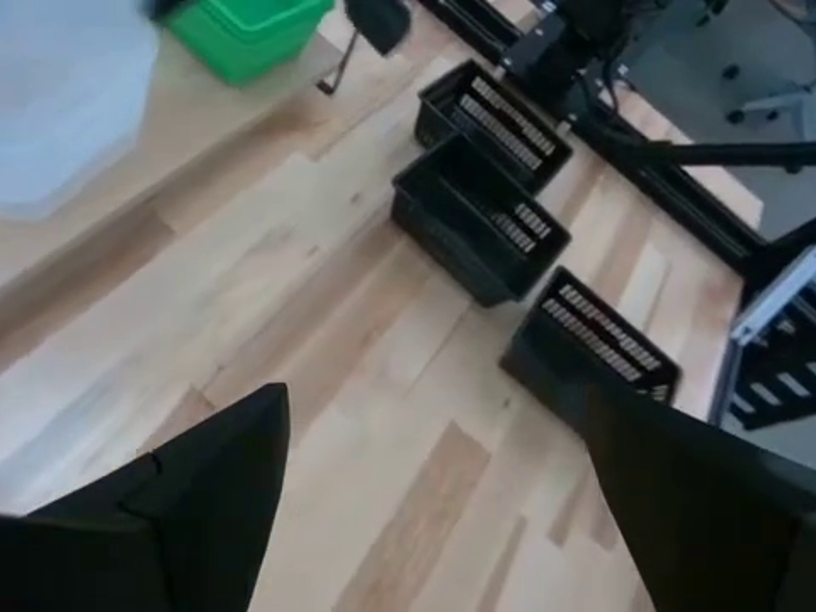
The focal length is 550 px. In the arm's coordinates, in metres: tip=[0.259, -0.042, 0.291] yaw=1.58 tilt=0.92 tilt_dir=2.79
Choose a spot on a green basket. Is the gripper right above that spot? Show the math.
Green basket: pixel (247, 34)
Going straight down, the gripper lands at: (206, 545)
Error right in the picture ~ -0.038 m (as if seen from straight overhead; perspective puts the point's pixel right of the landing spot)
Error up in the picture ~ 0.340 m
Picture right, in the arm's axes = (cos(yaw), sin(yaw)) = (cos(1.58), sin(1.58)) = (-0.009, 1.000)
Picture up, in the arm's axes = (-sin(yaw), cos(yaw)) = (-1.000, -0.009)
Move = error right * picture right + error up * picture up = -0.038 * (-0.009, 1.000) + 0.340 * (-1.000, -0.009) = (-0.340, -0.041) m
New position = tip + move = (0.259, -0.042) + (-0.340, -0.041) = (-0.081, -0.083) m
Length of the move = sqrt((-0.340)**2 + (-0.041)**2) = 0.342 m
Lined up (within 0.02 m)? 0.342 >= 0.02, so no
